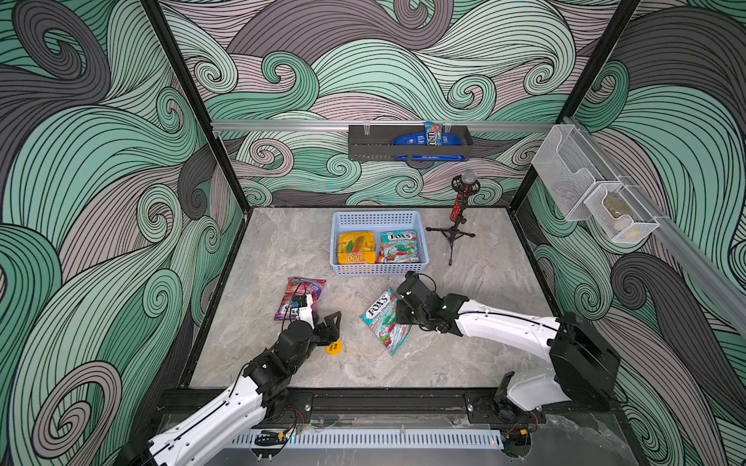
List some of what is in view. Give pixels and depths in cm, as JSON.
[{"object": "red microphone on tripod", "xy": [467, 184], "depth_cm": 96.0}, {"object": "small snack packet on shelf", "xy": [434, 130], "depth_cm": 92.5}, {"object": "blue package on shelf", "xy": [448, 139], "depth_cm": 94.5}, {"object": "white slotted cable duct", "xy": [486, 439], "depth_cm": 70.5}, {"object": "small clear bin with contents", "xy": [624, 219], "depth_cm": 64.7}]
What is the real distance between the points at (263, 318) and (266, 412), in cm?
33.0
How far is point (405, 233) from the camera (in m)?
1.090
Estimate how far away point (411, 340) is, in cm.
86.9
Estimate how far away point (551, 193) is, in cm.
88.3
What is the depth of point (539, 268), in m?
1.096
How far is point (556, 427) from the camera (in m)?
0.719
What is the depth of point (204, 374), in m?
0.805
